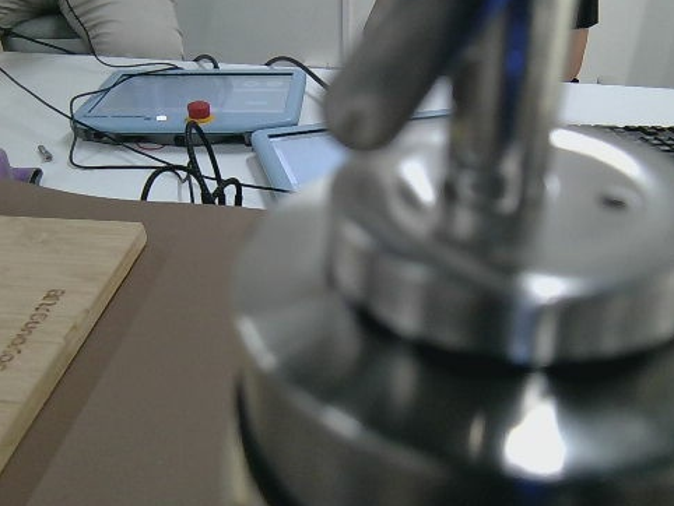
camera to pixel (382, 431) distance pls
(Unit: centimetres) Answer: around 14.4 cm
What's the spatial distance between pixel (259, 217) and pixel (530, 78) in centimetres? Answer: around 36.6 cm
Given pixel (551, 495) and pixel (383, 277), return the one farther from the camera. Answer: pixel (383, 277)
What distance separates pixel (530, 78) from the camera in centimetres? Answer: around 14.8 cm
Find which of pixel (339, 297) and pixel (259, 217) lies farther from the camera. Answer: pixel (259, 217)
Camera distance of pixel (653, 270) in centimetres? Answer: around 16.4 cm
Based on this photo, what's the distance between pixel (382, 431) and pixel (653, 270) in centimetres? Answer: around 8.3 cm
